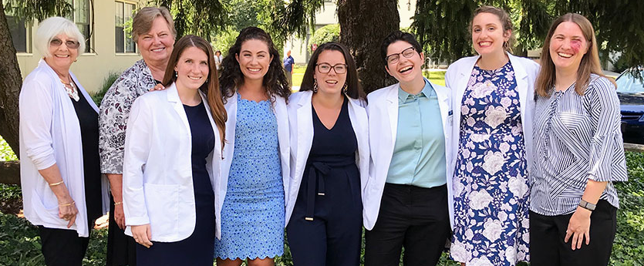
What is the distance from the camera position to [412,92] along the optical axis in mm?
3547

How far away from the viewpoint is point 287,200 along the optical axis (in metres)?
3.52

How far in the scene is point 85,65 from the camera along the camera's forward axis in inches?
660

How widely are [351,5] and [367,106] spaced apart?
3.19 metres

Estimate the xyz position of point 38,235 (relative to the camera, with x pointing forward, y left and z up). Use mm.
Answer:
(5847, 2752, -995)

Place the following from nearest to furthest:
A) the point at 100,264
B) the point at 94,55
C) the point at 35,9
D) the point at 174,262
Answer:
the point at 174,262
the point at 100,264
the point at 35,9
the point at 94,55

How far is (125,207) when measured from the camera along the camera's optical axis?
3068mm

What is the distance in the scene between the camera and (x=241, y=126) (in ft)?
11.1

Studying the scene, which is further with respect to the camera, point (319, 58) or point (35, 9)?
point (35, 9)

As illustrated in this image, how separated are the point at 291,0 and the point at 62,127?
580 cm

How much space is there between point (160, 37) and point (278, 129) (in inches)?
34.5

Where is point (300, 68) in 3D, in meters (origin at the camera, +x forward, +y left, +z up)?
(40.75, 1.46, 4.38)

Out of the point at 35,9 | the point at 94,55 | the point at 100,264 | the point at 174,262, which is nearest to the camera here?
the point at 174,262

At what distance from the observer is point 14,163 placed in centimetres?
718

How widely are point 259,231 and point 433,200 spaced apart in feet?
3.30

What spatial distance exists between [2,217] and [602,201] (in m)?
5.89

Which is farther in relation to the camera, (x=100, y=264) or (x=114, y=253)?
(x=100, y=264)

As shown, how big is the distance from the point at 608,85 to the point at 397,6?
12.8ft

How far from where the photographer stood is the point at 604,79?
3.14 metres

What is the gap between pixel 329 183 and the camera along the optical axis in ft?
11.3

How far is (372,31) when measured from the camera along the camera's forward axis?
656 cm

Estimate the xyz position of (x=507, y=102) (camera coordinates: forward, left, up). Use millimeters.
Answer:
(3344, -1031, 167)

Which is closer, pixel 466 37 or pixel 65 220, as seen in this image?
pixel 65 220
